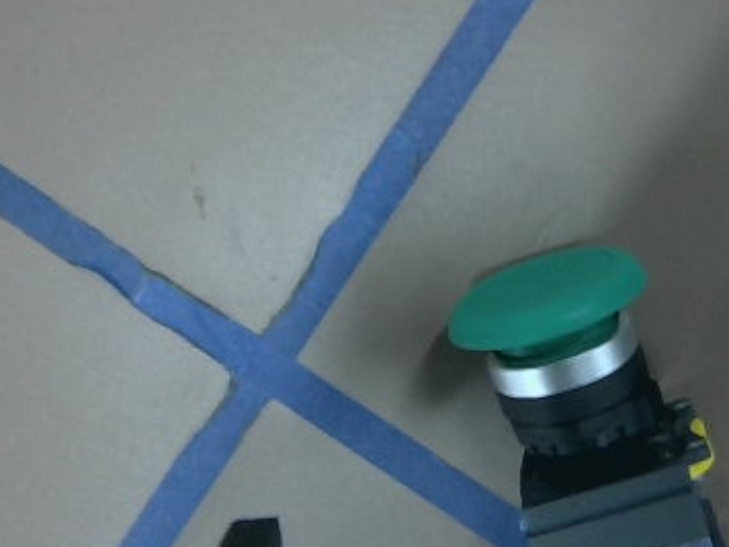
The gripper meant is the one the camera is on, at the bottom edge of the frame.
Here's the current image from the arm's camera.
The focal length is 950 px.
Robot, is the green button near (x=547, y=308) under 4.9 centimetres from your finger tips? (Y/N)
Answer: Y
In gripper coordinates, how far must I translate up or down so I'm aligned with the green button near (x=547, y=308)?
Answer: up: 3.6 centimetres
